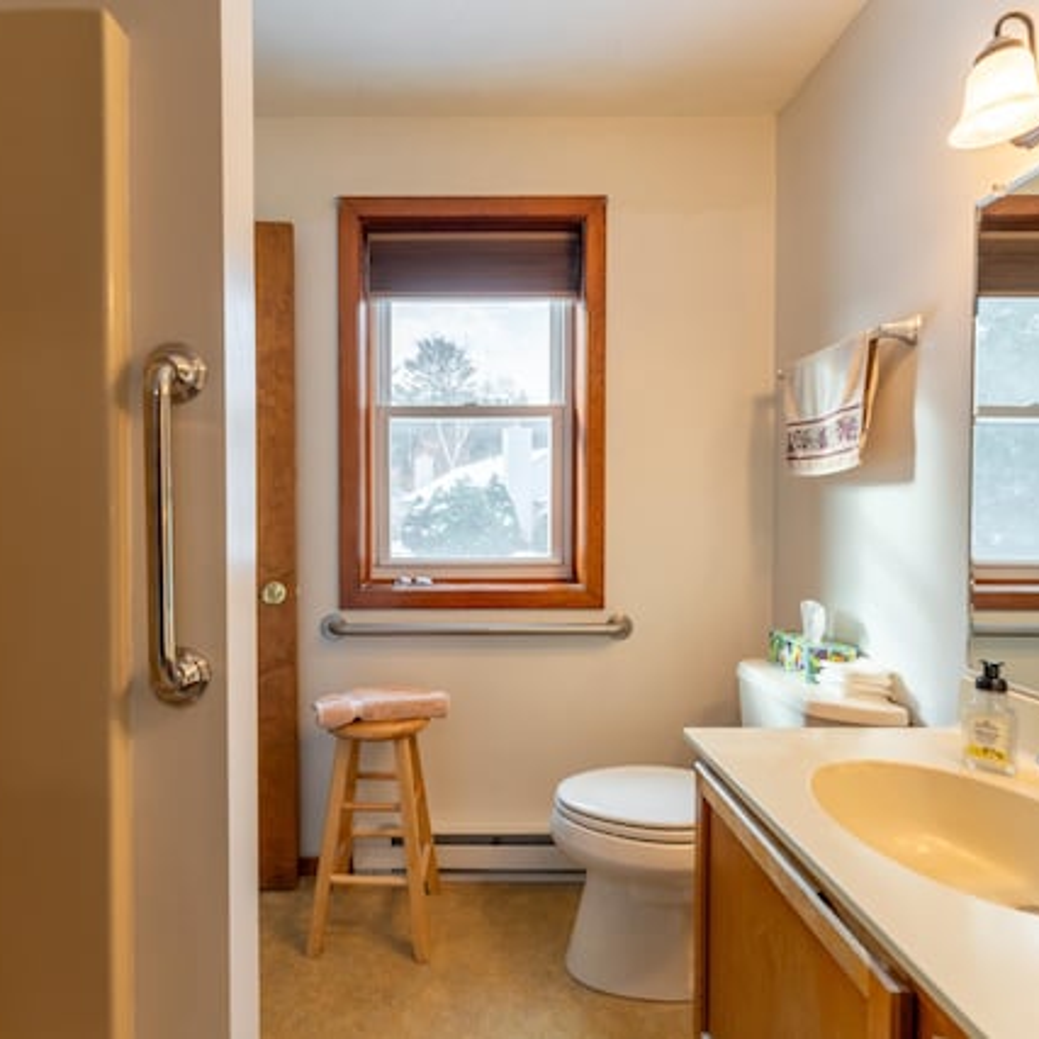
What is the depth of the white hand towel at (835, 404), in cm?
167.9
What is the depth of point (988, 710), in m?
1.082
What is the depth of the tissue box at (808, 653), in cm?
173.7
